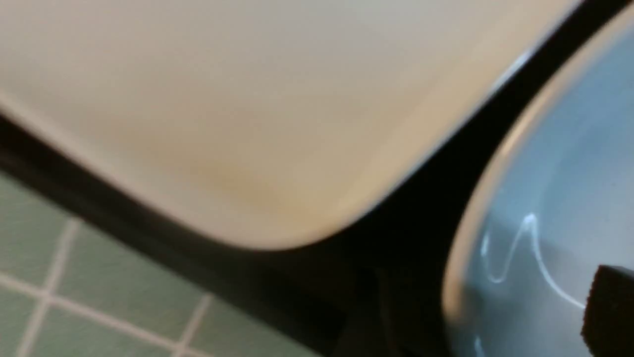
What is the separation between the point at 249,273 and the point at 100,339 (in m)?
0.058

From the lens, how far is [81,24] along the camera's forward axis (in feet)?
0.376

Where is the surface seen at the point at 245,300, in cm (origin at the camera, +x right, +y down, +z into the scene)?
(-2.5, 3.5, 14.0)

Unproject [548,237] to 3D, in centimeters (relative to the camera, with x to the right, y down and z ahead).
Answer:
(6.5, 1.5, 13.2)

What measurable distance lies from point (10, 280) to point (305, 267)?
3.72 inches

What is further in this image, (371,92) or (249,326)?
(249,326)

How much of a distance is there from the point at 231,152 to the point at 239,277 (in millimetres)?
41

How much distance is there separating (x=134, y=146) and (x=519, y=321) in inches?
4.65

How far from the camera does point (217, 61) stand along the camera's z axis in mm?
118

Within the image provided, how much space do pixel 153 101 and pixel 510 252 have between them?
4.15 inches

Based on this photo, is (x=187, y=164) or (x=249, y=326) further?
(x=249, y=326)

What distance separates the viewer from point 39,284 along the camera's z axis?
0.144 meters

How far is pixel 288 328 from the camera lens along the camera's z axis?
14.3 cm

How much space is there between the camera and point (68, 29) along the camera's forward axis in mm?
115

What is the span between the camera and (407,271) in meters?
0.133

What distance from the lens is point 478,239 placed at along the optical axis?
112mm

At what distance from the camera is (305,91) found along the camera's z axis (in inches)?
4.73

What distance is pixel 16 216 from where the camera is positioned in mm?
137

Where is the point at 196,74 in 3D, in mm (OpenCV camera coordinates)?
(-34, -30, 119)
